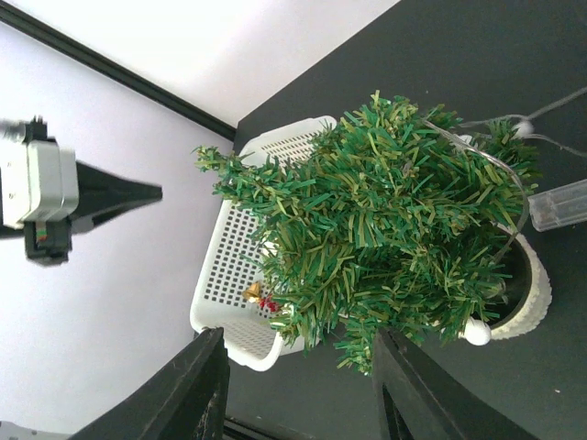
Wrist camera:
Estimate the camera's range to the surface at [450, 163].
It's about 0.186 m away.
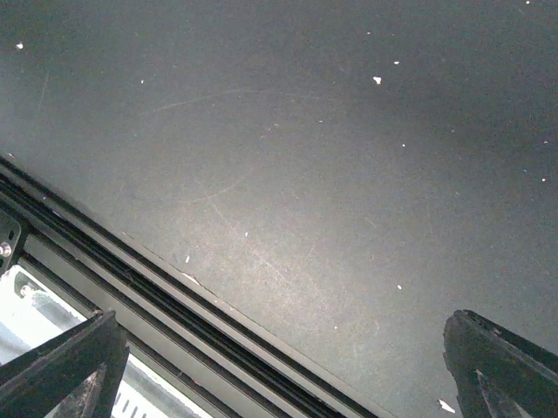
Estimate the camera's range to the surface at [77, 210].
It's about 0.347 m away.
